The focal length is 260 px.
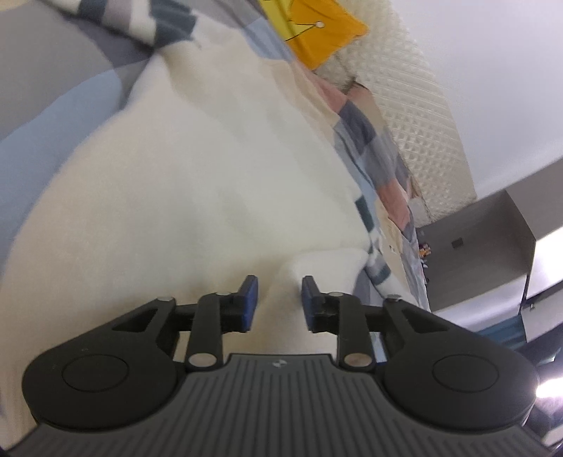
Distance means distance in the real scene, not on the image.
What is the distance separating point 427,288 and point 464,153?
105.6 centimetres

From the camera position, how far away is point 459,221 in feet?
5.125

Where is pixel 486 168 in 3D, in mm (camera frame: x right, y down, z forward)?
(1349, -345, 1324)

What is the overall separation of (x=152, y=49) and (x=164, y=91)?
104 mm

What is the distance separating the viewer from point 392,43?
3.032 feet

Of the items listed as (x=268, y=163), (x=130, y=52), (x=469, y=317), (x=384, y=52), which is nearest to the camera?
(x=130, y=52)

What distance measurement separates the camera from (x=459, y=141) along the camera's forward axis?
1181mm

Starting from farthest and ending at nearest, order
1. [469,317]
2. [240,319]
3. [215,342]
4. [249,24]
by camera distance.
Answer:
[469,317]
[249,24]
[240,319]
[215,342]

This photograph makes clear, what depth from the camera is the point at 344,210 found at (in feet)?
1.574

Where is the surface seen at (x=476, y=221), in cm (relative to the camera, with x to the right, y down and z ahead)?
(141.6, 0.5, 152.9)

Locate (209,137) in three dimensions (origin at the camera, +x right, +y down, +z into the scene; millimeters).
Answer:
(-77, -89, 268)

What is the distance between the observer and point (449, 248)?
5.705ft

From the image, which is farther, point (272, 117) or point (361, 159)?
point (361, 159)

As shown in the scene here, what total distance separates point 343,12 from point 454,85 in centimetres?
73.9

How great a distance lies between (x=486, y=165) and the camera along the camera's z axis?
1313 mm

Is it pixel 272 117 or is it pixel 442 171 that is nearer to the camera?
pixel 272 117

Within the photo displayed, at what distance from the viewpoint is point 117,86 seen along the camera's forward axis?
20.2cm

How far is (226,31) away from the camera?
37.6 centimetres

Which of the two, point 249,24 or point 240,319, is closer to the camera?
point 240,319

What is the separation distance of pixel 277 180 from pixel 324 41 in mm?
848

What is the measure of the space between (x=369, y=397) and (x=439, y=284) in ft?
6.837

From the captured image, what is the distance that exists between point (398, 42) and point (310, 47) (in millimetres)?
456

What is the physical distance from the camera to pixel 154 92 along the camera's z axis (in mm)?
212
